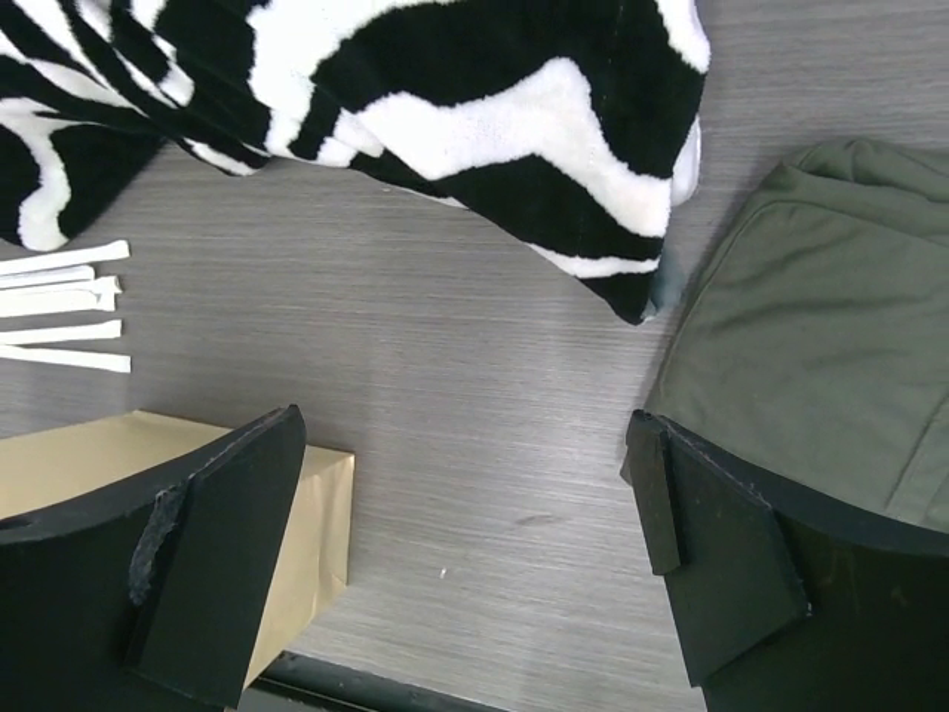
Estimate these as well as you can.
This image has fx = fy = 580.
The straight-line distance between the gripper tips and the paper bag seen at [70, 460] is 326 millimeters.
